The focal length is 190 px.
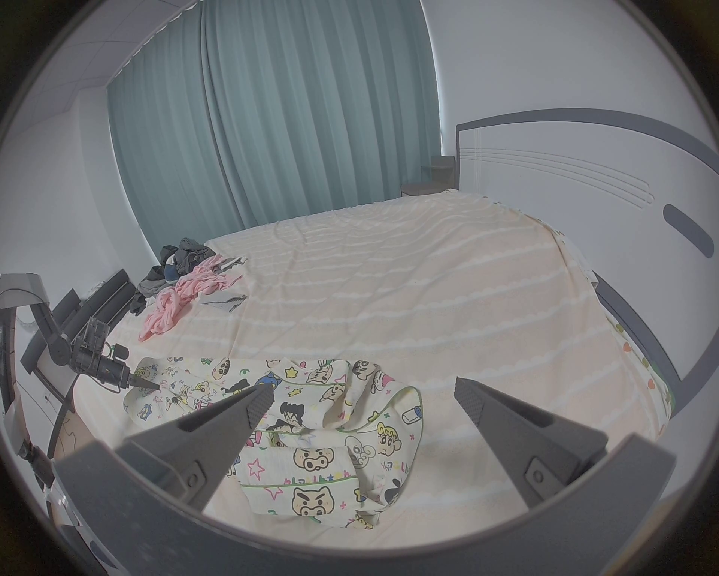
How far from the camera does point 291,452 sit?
7.85 inches

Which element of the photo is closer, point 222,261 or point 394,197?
point 222,261

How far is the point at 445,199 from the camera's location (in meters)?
0.712

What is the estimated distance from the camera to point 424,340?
0.317 meters

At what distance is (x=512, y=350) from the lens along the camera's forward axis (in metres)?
0.253

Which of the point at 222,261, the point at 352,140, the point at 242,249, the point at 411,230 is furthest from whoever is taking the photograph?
the point at 352,140

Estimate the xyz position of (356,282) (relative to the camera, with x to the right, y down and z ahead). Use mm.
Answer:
(-8, -14, 500)

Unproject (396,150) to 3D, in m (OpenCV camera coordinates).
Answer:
(0.283, -1.060, 1.293)

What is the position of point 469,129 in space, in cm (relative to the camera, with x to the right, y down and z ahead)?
(61.3, -88.1, 79.9)

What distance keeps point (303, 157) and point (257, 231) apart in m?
0.668

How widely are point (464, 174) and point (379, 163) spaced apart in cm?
63.9

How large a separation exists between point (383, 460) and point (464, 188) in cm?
134.5

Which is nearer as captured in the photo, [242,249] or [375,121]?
[242,249]

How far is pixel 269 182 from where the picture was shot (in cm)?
137.0

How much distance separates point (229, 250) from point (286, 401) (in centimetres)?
105.5

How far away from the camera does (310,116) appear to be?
1.081m

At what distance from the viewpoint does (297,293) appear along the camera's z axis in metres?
0.512

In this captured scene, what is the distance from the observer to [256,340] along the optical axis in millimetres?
389

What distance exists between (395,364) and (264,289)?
44.5 centimetres

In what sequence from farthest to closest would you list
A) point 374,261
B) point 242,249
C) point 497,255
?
point 242,249
point 374,261
point 497,255

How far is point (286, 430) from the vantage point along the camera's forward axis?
0.766 feet

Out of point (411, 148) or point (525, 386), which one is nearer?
point (525, 386)

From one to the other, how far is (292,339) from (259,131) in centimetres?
161.5
